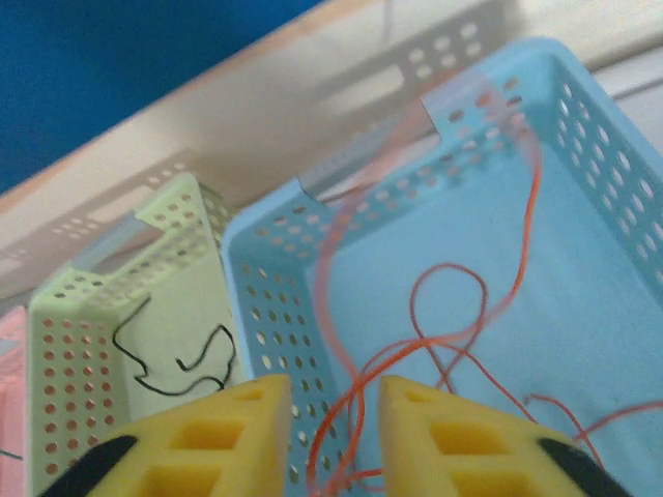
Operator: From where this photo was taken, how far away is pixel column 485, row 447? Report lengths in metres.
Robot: roughly 0.070 metres
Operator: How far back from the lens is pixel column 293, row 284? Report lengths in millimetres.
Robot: roughly 294 millimetres
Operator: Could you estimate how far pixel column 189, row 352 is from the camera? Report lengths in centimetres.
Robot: roughly 35.2 centimetres
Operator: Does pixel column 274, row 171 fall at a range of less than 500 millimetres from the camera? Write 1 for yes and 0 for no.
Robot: 1
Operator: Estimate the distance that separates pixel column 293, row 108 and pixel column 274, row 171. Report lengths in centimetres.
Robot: roughly 8.0 centimetres
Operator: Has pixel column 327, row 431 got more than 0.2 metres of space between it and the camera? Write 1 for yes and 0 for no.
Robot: 1
